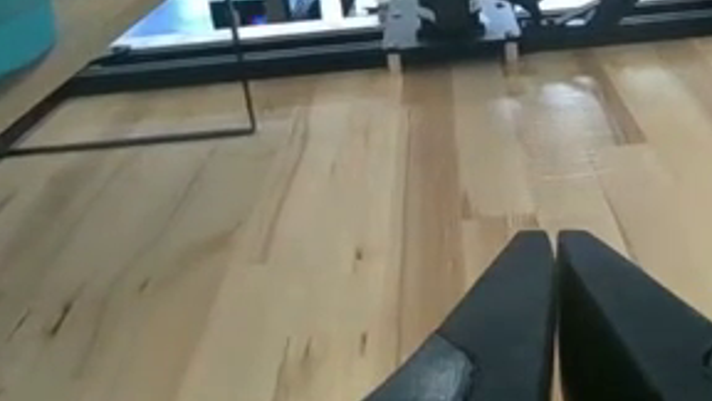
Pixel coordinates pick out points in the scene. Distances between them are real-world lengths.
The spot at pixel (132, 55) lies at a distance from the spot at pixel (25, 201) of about 0.273 m.
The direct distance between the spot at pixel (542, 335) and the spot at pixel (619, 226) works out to 0.394 m.
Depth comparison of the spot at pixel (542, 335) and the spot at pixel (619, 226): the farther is the spot at pixel (619, 226).
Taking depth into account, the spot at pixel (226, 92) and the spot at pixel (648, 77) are 0.375 m apart.
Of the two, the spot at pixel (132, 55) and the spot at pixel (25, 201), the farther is the spot at pixel (132, 55).
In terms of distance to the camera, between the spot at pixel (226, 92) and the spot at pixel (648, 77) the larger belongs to the spot at pixel (226, 92).
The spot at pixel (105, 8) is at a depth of 0.428 m.
